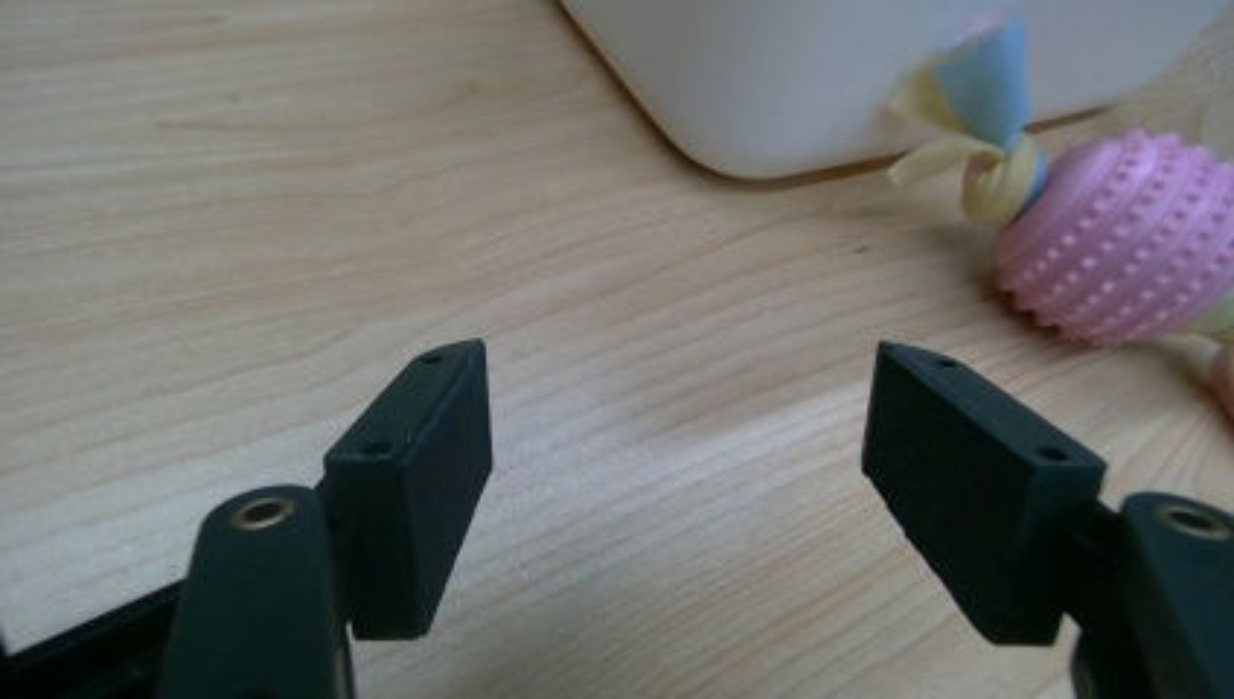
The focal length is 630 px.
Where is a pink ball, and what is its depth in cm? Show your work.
Position in the image: (1116, 251)
Edges: (1114, 141), (1114, 342)
Apparent size = 342 - 141 = 201 px
Real size ≈ 5.4 cm
Depth = focal length × real size / apparent size = 630 × 5.4 / 201 = 16.9 cm
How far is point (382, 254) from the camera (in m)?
0.175
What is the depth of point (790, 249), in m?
0.201
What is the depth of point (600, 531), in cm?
14.1
